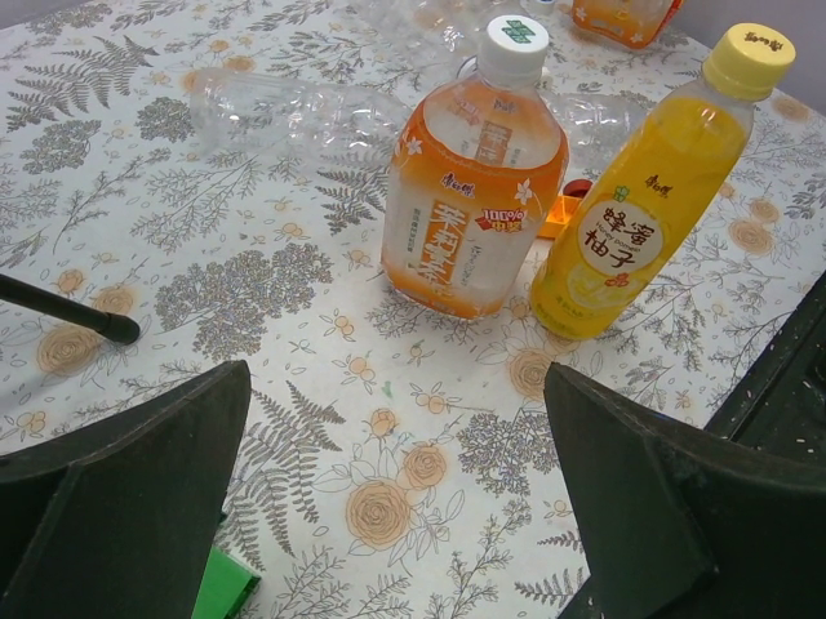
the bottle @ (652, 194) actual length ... 21.6 cm
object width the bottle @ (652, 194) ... 5.3 cm
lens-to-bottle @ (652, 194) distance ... 26.0 cm
